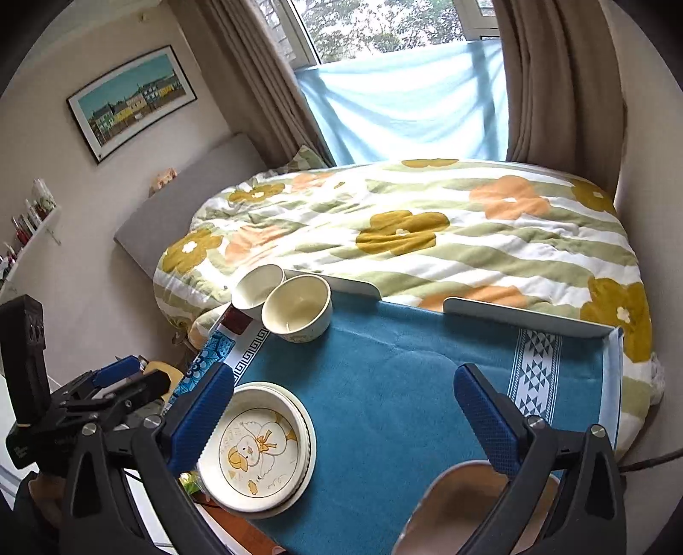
(1) I'd like to know the distance between the spot at pixel column 535, row 263 and the spot at pixel column 371, row 96. Give it in inches. Write numbers in words.
Solution: Forty-eight inches
(2) Which is closest to the camera between the spot at pixel column 321, row 149 and the spot at pixel column 371, row 96?
Solution: The spot at pixel column 371, row 96
(3) Judging from the image, how far is the spot at pixel column 512, row 438 from the spot at pixel column 261, row 200, in inches? Write numbers in words.
Solution: Fifty-two inches
(4) What is the direct line distance between the spot at pixel column 541, row 336 and the spot at pixel column 557, row 197, in inches? Write numbers in words.
Solution: Twenty-nine inches
